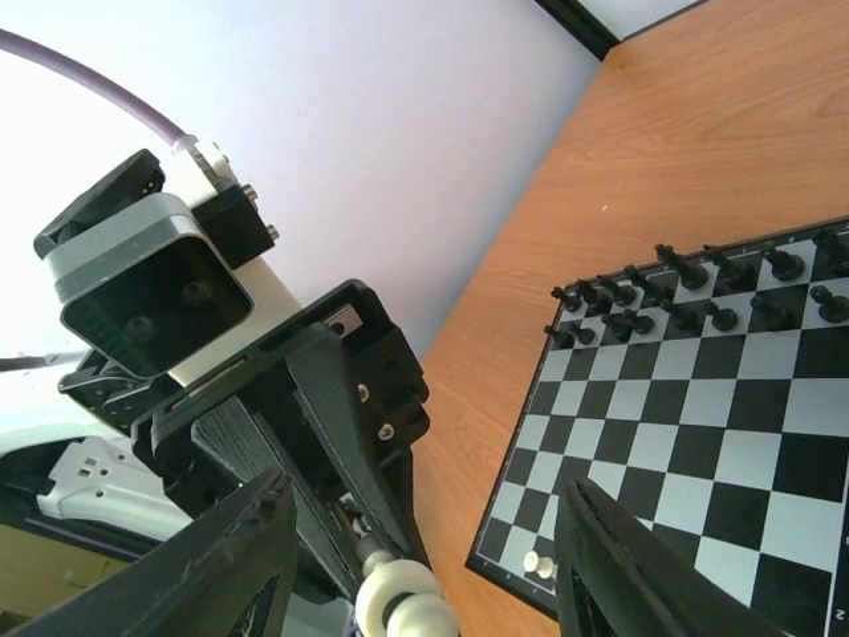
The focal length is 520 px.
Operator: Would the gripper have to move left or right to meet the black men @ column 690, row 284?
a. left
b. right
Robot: b
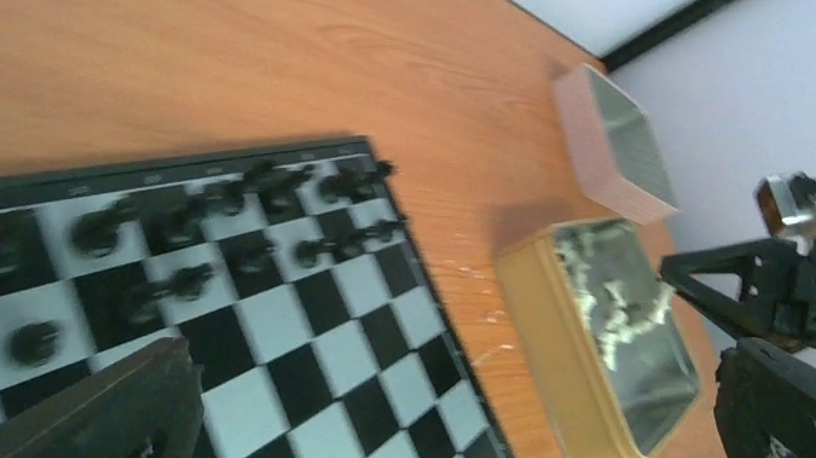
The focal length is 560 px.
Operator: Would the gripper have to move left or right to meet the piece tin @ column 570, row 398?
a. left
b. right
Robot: b
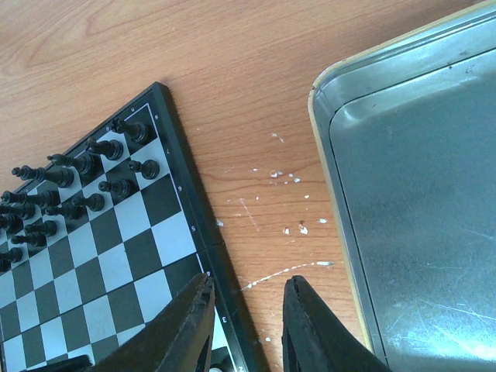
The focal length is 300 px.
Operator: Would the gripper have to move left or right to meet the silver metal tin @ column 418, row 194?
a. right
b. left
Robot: a
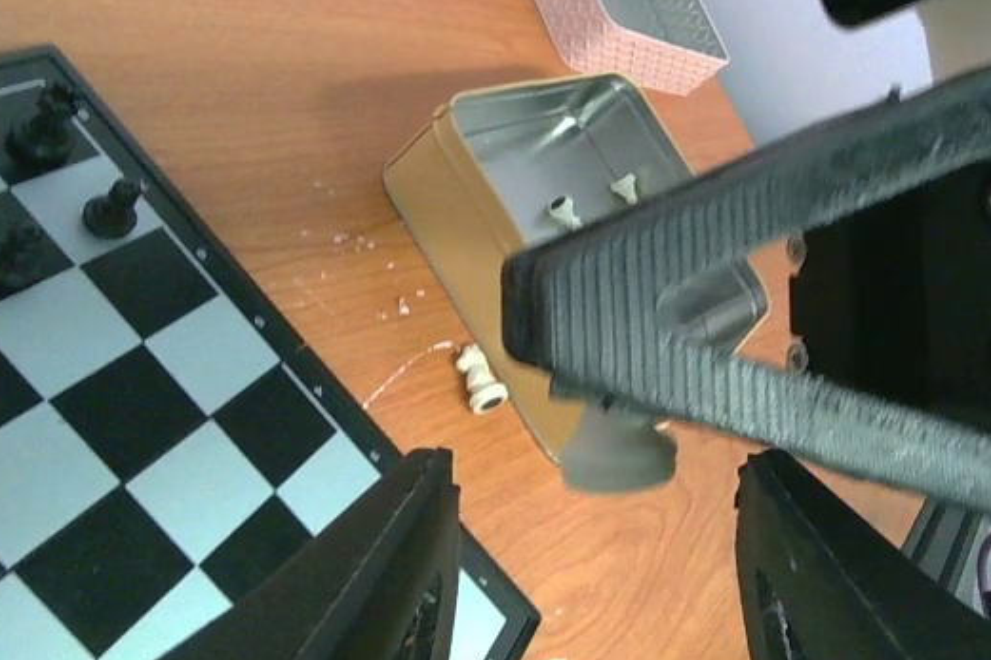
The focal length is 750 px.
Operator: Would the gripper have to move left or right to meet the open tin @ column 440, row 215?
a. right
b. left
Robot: b
